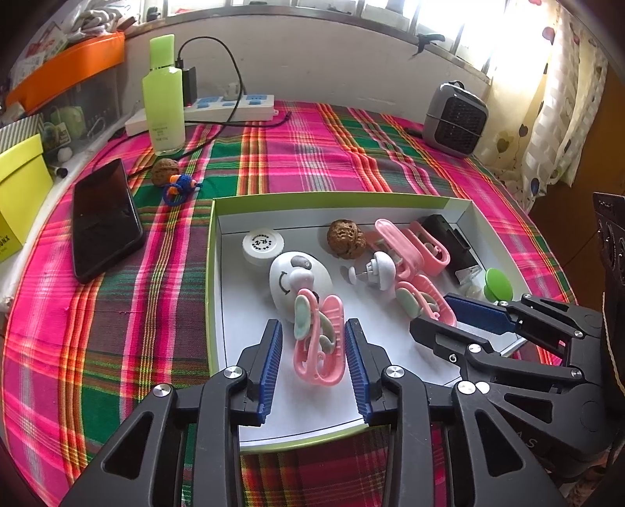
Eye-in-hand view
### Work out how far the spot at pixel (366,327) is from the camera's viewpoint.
14.7 cm.

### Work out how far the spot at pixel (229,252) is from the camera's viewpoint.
16.2 cm.

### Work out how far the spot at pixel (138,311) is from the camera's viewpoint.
12.8 cm.

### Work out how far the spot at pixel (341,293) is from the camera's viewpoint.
15.8 cm.

